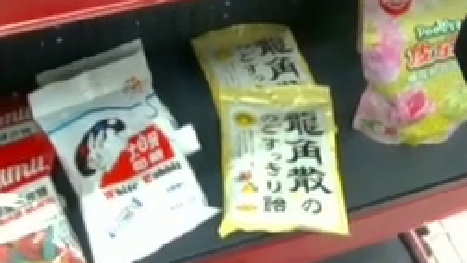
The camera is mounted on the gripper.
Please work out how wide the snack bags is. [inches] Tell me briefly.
That'd be about 5 in.
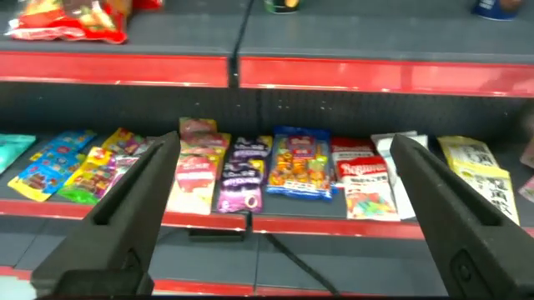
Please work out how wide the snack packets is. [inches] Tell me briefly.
That'd be about 6 in.
